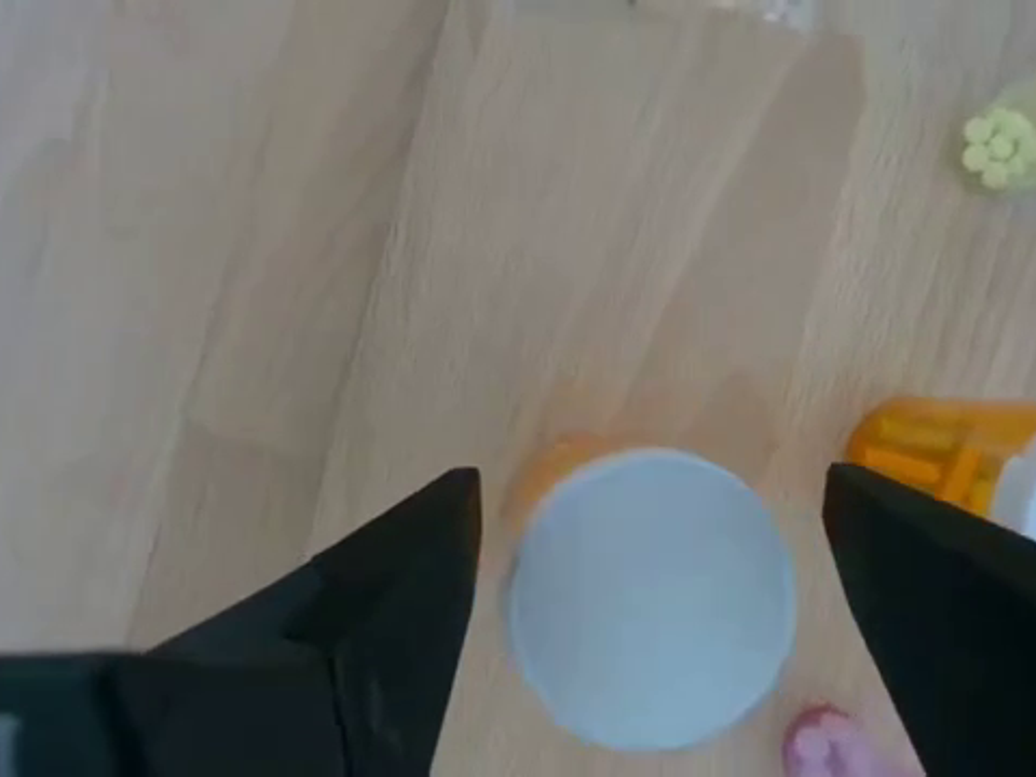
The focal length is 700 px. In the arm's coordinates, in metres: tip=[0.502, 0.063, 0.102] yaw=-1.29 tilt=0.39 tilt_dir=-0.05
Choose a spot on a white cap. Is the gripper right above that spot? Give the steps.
White cap: at (650, 594)
Spot straight below the gripper: (654, 504)
Error right in the image ≈ -0.002 m
Error up in the image ≈ -0.012 m
Image right, in the arm's axes = (cos(yaw), sin(yaw)) = (cos(-1.29), sin(-1.29)) = (0.277, -0.961)
Image up, in the arm's axes = (-sin(yaw), cos(yaw)) = (0.961, 0.277)
Move = error right · image right + error up · image up = -0.002 · (0.277, -0.961) + (-0.012) · (0.961, 0.277) = (-0.012, -0.001) m
New position = tip + move = (0.502, 0.063) + (-0.012, -0.001) = (0.490, 0.062) m
Distance to move = √((-0.012)² + (-0.001)²) = 0.012 m
Lined up (within 0.02 m)? 0.012 < 0.02, so yes
